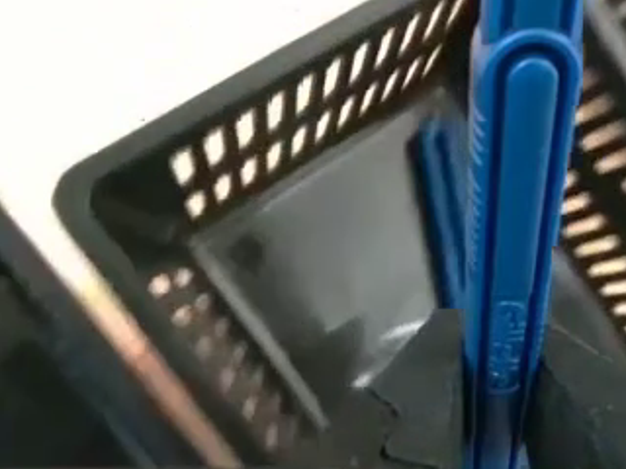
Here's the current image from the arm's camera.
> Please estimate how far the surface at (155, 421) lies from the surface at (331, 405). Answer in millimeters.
around 63 mm
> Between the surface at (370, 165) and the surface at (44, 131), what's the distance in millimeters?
around 76 mm
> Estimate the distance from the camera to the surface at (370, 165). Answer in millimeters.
around 165 mm
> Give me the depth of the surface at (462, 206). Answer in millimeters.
around 165 mm
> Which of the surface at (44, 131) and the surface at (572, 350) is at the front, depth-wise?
the surface at (572, 350)
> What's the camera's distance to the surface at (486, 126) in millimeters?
around 59 mm
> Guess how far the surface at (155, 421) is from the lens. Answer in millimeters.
around 104 mm
